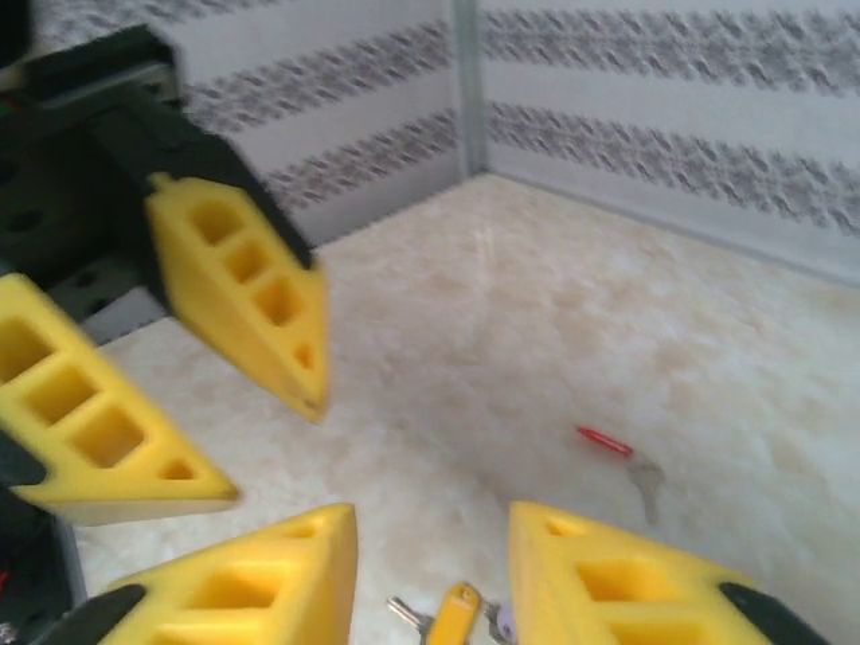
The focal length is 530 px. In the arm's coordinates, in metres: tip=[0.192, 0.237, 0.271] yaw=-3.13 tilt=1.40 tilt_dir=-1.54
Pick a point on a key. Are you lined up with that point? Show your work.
Key: pixel (647, 476)
Going straight down, the gripper lands: below the image
Offset right in the image ≈ 0.127 m
Offset up in the image ≈ 0.200 m
Image right, in the arm's axes = (cos(yaw), sin(yaw)) = (cos(-3.13), sin(-3.13)) = (-1.000, -0.012)
Image up, in the arm's axes = (-sin(yaw), cos(yaw)) = (0.012, -1.000)
Move = offset right × image right + offset up × image up = 0.127 × (-1.000, -0.012) + 0.200 × (0.012, -1.000) = (-0.125, -0.202) m
Goal = tip + move = (0.192, 0.237) + (-0.125, -0.202) = (0.067, 0.035) m
Distance to move = √((-0.125)² + (-0.202)²) = 0.238 m
Lined up (within 0.02 m)? 0.238 ≥ 0.02, so no
